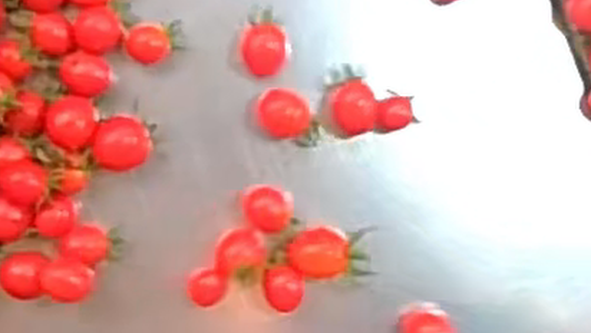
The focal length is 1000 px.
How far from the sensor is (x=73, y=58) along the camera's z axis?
0.552 meters

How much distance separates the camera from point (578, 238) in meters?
0.609

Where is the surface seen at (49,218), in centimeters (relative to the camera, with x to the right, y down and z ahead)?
(-13.6, 2.9, 55.2)

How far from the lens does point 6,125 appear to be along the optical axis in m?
0.541

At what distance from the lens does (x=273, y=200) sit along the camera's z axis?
56.3cm

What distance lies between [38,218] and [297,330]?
1.012 ft

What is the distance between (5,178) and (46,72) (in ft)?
0.222

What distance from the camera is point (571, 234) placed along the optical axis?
0.612 metres

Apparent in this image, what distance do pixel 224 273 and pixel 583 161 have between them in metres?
0.226

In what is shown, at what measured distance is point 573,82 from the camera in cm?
59.4

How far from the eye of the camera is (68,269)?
0.544 meters

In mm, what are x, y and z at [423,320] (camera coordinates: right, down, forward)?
(73, 88, 575)

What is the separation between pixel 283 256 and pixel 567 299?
182 mm

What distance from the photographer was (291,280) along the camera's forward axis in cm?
55.8

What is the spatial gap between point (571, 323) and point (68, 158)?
12.51 inches

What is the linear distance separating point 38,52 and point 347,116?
17.9 centimetres

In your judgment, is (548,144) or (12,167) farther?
(548,144)

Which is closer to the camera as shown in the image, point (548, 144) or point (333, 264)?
point (333, 264)

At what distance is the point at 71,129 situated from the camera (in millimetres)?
547

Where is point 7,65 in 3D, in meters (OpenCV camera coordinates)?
(-0.160, -0.056, 0.550)
